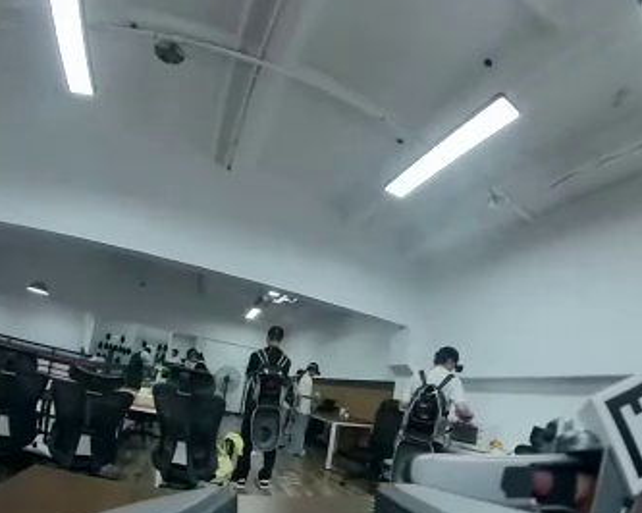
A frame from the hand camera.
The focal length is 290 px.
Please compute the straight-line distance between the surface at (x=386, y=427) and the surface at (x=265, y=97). About 387.4 centimetres.
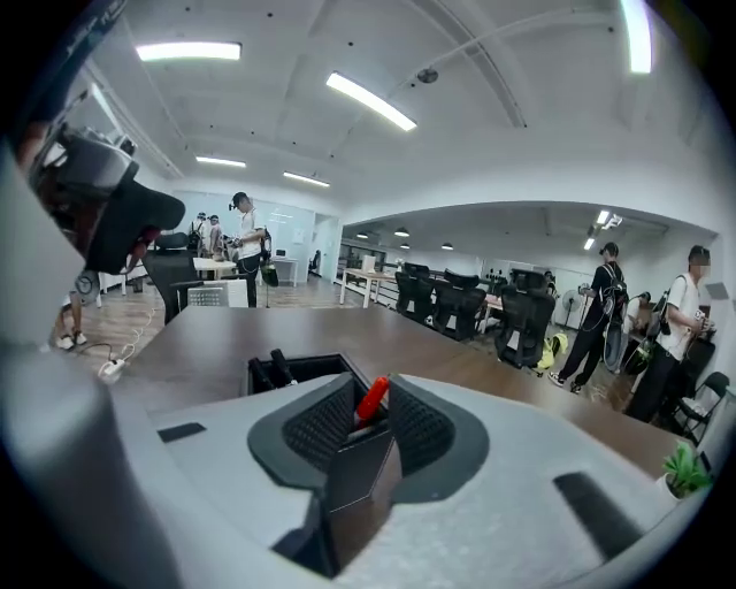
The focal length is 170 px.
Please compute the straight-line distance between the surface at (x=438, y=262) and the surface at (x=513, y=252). About 235.0 centimetres.
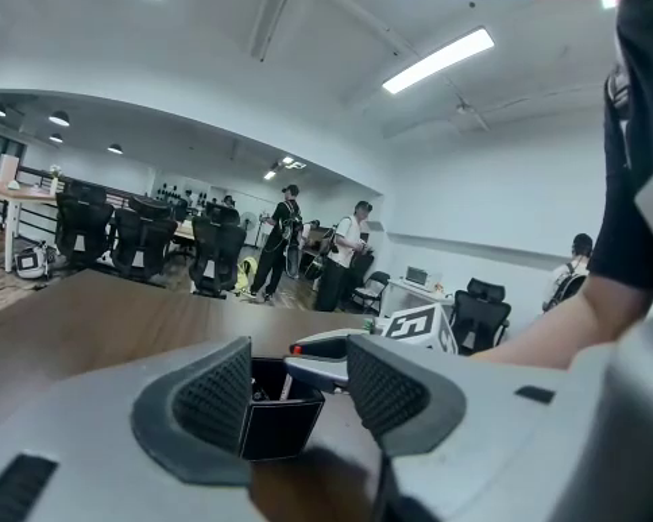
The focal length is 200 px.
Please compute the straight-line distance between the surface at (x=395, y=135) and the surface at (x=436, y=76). About 137.4 centimetres.
